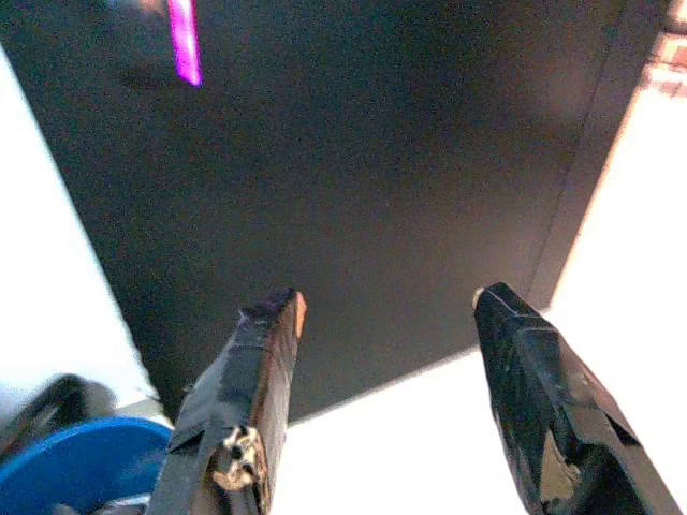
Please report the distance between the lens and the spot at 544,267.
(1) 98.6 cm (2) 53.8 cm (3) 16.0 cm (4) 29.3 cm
1
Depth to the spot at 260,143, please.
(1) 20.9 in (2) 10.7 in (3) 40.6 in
1
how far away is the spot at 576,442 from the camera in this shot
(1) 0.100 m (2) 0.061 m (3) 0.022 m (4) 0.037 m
2
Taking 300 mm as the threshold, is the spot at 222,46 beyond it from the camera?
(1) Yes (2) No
1
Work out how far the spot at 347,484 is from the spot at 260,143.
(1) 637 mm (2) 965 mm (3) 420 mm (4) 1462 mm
1
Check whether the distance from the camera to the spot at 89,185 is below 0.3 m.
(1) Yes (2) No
2
